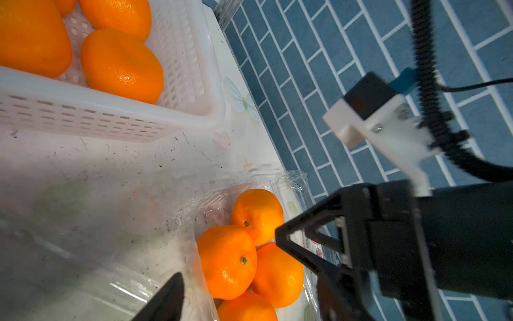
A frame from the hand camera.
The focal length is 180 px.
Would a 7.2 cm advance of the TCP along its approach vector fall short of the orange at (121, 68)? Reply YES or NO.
YES
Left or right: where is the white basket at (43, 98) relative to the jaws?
Left, that's it.
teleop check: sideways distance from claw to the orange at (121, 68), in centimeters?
Roughly 12.6 cm left for the orange at (121, 68).
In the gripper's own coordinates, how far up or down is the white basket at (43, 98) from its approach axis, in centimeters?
Shift 7.7 cm up.
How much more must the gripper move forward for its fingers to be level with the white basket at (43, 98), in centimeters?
4.8 cm in the pointing direction.
